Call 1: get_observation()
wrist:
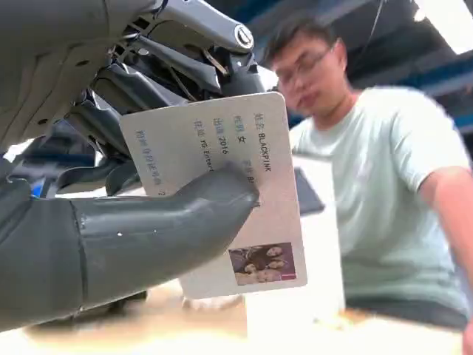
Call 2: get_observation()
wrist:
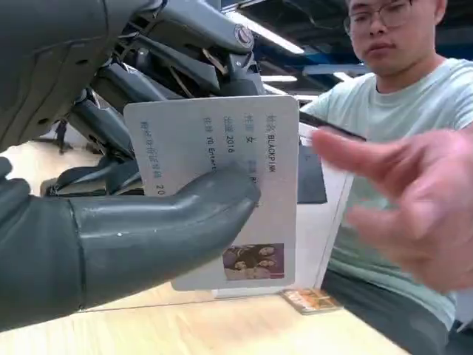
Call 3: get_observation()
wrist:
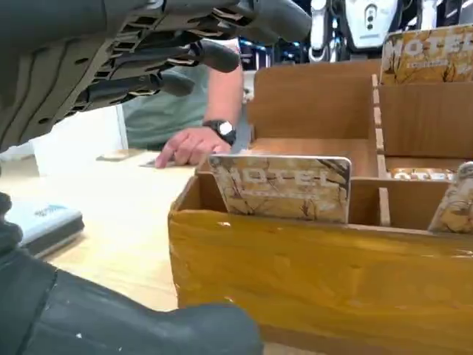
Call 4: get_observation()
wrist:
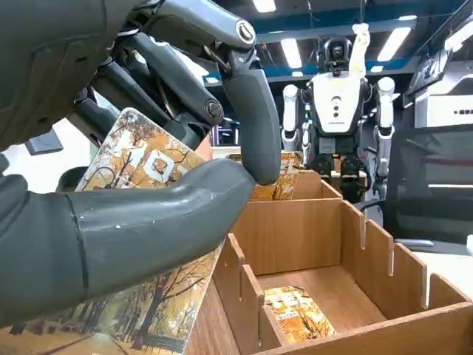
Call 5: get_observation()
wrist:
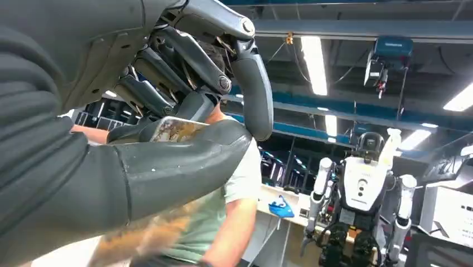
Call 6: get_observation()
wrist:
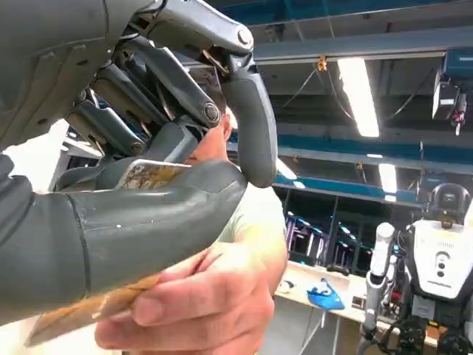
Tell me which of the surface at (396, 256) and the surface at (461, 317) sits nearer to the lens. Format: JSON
{"estimate": "surface at (461, 317)"}

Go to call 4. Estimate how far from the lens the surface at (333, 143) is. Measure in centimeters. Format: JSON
{"estimate_cm": 222.0}

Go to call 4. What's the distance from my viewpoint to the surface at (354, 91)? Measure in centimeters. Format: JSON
{"estimate_cm": 209.4}

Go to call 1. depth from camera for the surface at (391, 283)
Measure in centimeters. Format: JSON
{"estimate_cm": 71.9}

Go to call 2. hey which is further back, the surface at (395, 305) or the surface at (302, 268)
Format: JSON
{"estimate": "surface at (395, 305)"}

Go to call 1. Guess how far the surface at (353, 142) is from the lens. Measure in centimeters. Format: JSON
{"estimate_cm": 73.9}

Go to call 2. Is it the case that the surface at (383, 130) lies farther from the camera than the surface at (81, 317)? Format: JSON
{"estimate": true}

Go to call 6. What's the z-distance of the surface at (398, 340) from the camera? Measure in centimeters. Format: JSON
{"estimate_cm": 185.1}

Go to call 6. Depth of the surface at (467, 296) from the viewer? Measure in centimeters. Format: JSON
{"estimate_cm": 172.0}

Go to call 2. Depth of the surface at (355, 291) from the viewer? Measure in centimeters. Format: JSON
{"estimate_cm": 68.0}

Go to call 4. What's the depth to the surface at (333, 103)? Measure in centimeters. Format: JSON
{"estimate_cm": 213.7}

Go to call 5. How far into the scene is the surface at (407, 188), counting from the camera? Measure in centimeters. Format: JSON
{"estimate_cm": 181.7}

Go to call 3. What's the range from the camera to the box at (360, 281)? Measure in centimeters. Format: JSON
{"estimate_cm": 13.4}

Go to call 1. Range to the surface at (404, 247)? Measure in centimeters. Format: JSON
{"estimate_cm": 71.2}

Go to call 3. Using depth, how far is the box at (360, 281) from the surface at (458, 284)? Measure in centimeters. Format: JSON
{"estimate_cm": 3.5}

